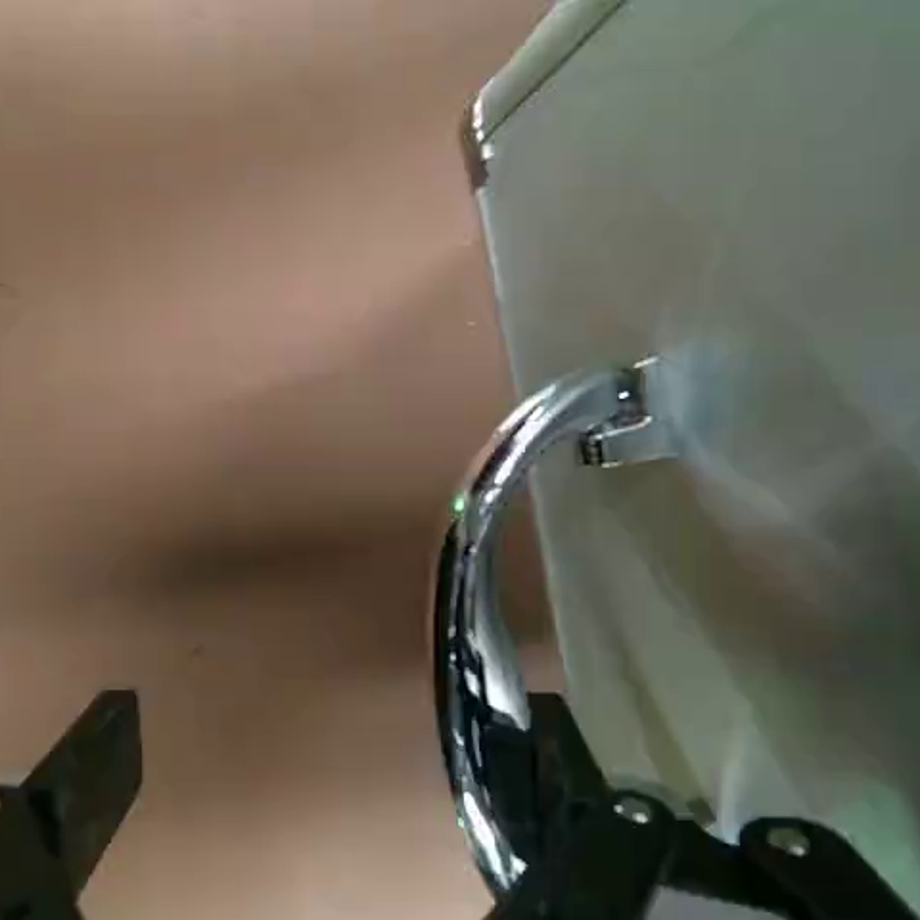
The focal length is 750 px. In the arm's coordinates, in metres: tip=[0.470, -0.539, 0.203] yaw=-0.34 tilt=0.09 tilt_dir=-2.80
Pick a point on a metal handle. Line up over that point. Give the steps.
Metal handle: pixel (598, 411)
Spot straight below the gripper: (392, 500)
Offset right in the picture ≈ 0.061 m
Offset up in the picture ≈ 0.059 m
Picture right, in the arm's axes = (cos(yaw), sin(yaw)) = (cos(-0.34), sin(-0.34)) = (0.943, -0.333)
Picture up, in the arm's axes = (-sin(yaw), cos(yaw)) = (0.333, 0.943)
Move = offset right * picture right + offset up * picture up = 0.061 * (0.943, -0.333) + 0.059 * (0.333, 0.943) = (0.077, 0.035) m
New position = tip + move = (0.470, -0.539) + (0.077, 0.035) = (0.547, -0.504) m
Distance to move = sqrt(0.077^2 + 0.035^2) = 0.085 m
Already lined up (within 0.02 m)? 0.085 >= 0.02, so no
